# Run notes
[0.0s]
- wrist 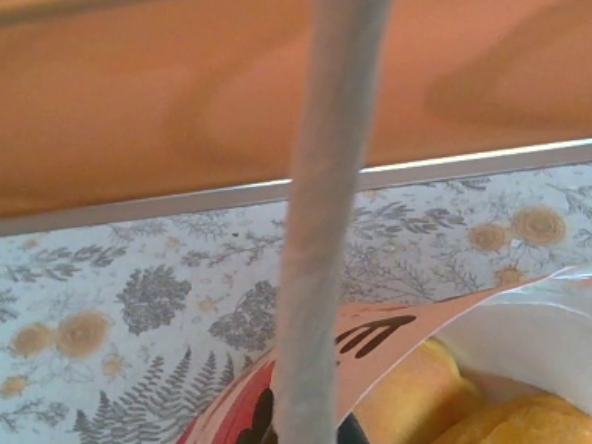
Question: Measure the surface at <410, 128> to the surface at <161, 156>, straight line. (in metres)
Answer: ~0.221 metres

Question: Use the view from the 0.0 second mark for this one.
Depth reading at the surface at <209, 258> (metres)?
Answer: ~0.492 metres

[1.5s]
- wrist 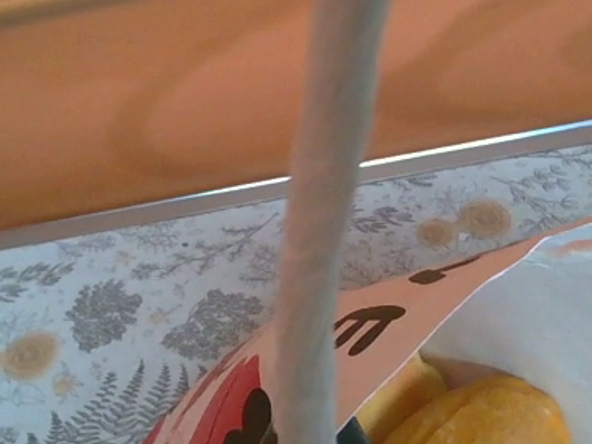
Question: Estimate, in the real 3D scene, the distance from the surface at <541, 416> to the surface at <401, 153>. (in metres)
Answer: ~0.374 metres

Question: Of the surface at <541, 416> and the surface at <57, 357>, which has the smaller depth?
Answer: the surface at <541, 416>

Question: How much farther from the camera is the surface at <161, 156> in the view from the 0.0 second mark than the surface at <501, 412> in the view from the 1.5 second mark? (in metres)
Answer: 0.336 metres

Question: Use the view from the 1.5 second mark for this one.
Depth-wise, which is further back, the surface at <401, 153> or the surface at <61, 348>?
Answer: the surface at <401, 153>

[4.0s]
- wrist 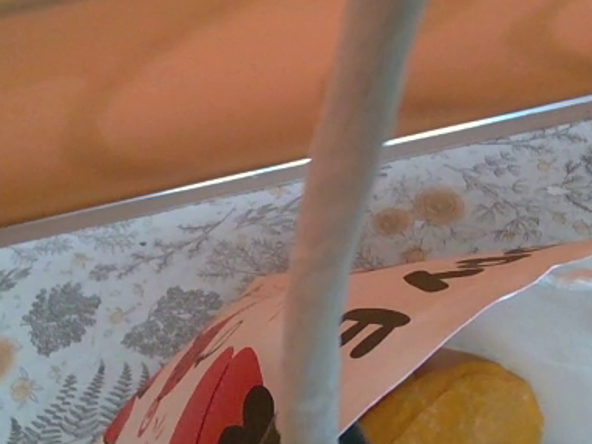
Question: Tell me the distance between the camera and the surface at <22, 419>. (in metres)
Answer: ~0.404 metres

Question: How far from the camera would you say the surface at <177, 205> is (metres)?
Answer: ~0.525 metres

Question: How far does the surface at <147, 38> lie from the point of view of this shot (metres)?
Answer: ~0.455 metres

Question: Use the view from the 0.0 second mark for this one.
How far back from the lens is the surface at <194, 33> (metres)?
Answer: ~0.457 metres

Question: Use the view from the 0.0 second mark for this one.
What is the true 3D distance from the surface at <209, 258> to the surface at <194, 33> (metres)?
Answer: ~0.174 metres

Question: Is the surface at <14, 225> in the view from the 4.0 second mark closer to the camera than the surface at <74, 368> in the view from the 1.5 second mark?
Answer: no

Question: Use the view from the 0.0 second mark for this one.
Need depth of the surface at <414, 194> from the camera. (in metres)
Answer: ~0.505 metres

